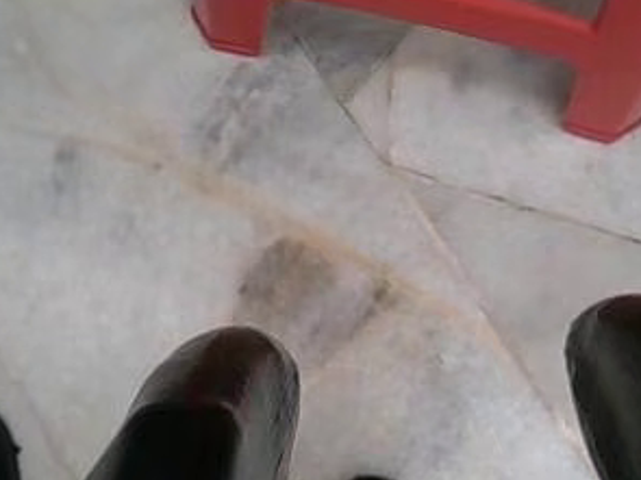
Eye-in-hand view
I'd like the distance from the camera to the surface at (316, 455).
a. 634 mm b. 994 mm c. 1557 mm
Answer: a. 634 mm
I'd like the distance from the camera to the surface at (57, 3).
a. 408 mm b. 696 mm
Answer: b. 696 mm
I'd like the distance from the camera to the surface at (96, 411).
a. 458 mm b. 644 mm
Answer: b. 644 mm
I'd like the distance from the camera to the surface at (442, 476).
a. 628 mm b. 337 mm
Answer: a. 628 mm
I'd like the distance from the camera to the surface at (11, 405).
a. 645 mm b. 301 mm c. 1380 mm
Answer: a. 645 mm
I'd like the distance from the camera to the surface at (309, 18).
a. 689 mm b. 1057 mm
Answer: a. 689 mm
